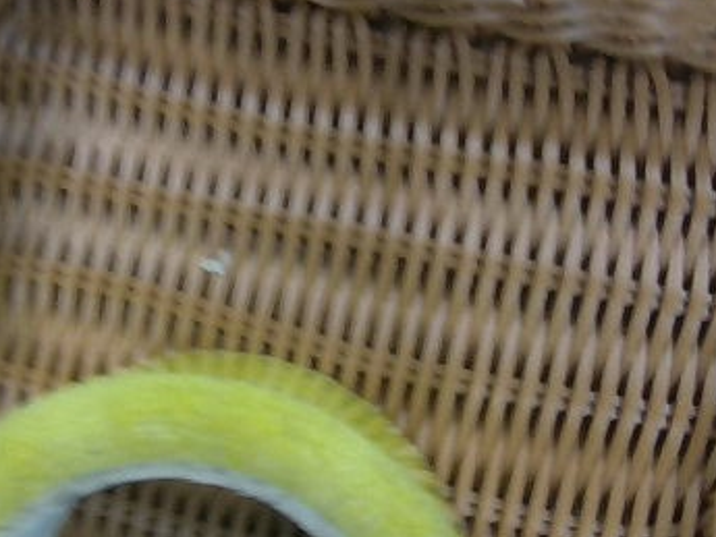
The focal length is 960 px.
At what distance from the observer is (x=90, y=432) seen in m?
0.16

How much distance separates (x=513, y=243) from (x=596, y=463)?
50mm

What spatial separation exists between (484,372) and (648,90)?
7.0cm

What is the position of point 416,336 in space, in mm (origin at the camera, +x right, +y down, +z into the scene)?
(13, 15, 213)

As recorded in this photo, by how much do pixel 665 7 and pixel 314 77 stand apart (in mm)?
73

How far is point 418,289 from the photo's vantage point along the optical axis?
215 millimetres

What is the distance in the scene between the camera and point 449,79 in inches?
8.48

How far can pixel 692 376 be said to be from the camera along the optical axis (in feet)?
0.69

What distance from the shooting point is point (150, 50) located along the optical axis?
215 millimetres

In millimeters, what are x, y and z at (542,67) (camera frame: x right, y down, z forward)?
(40, -44, 212)

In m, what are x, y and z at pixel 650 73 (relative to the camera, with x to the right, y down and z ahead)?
(0.062, -0.042, 0.211)

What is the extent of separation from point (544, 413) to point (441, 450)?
0.02 metres

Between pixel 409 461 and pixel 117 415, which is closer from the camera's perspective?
pixel 117 415

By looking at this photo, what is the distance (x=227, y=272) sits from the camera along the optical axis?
8.46 inches

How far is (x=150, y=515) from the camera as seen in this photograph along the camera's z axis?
0.21 metres

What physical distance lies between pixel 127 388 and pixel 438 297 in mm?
77

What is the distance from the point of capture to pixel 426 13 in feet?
0.68

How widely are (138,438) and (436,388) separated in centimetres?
7.5

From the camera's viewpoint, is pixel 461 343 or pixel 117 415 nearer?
pixel 117 415

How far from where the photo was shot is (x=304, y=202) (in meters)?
0.21

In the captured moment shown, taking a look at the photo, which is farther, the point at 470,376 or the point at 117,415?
the point at 470,376
